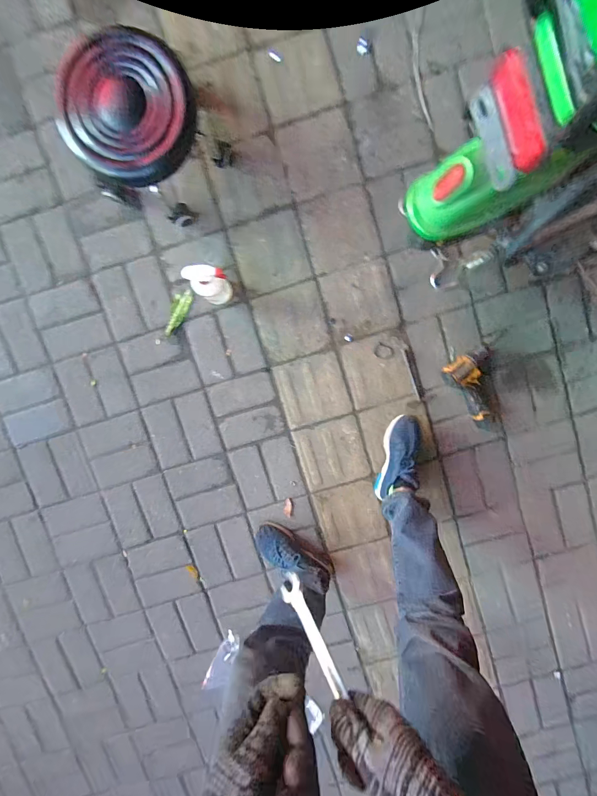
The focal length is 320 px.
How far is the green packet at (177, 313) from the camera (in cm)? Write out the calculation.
Edges: (185, 289), (171, 335)
Real size ≈ 13.4 cm
Apparent size = √((185 - 171)² + (335 - 289)²) = 48 px
Distance from the camera = focal length × real size / apparent size = 320 × 13.4 / 48 = 89.3 cm
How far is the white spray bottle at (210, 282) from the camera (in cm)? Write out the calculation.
Edges: (192, 264), (225, 304)
Real size ≈ 12.8 cm
Apparent size = √((225 - 192)² + (304 - 264)²) = 52 px
Distance from the camera = focal length × real size / apparent size = 320 × 12.8 / 52 = 78.8 cm
